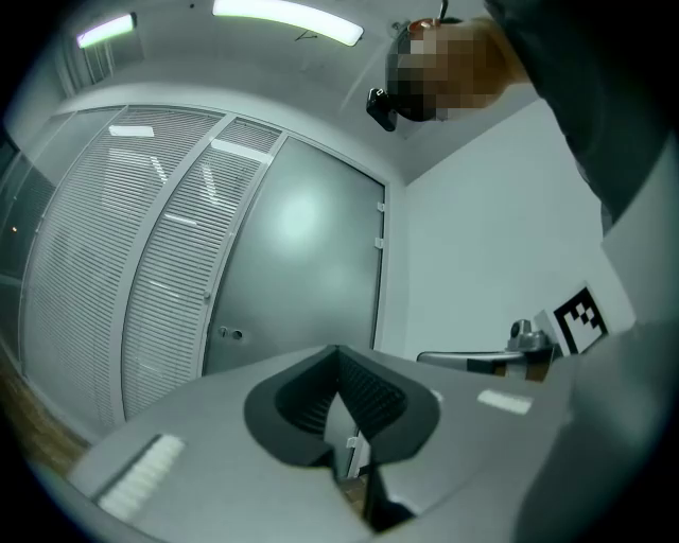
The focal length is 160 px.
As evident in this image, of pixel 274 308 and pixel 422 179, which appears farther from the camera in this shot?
pixel 422 179

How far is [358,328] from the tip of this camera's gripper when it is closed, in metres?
0.83

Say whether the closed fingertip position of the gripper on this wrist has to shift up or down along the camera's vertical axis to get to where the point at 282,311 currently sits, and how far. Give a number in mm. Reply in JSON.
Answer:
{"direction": "down", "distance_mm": 150}

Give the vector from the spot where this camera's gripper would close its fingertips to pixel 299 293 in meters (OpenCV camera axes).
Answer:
(-0.203, 0.070, 0.665)

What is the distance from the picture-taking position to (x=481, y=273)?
636 mm

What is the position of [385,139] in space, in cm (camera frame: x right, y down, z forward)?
(50.2, -139.7, 142.4)

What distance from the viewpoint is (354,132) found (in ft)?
4.02

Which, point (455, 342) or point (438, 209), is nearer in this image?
point (455, 342)

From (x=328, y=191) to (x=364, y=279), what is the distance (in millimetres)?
617

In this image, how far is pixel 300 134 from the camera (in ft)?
3.16

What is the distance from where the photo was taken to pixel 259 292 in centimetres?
68.7

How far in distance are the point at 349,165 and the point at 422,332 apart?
128.5 centimetres

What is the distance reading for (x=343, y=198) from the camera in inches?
40.67

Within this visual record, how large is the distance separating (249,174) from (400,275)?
1.11 m

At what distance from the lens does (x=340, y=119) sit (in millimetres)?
1196

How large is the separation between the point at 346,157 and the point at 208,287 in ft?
4.04

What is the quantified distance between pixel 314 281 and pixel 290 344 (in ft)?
1.09

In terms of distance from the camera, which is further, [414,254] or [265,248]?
[414,254]

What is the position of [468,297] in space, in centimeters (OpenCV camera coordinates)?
(64.2, 14.6, 66.6)

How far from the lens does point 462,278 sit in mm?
714

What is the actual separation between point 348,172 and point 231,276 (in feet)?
3.46

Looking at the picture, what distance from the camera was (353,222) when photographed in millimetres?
1026

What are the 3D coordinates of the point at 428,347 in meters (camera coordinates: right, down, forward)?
(0.505, 0.451, 0.791)

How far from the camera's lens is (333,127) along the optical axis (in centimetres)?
112.4

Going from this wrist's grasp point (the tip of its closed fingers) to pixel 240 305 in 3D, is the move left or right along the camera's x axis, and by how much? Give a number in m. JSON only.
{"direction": "left", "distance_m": 0.446}
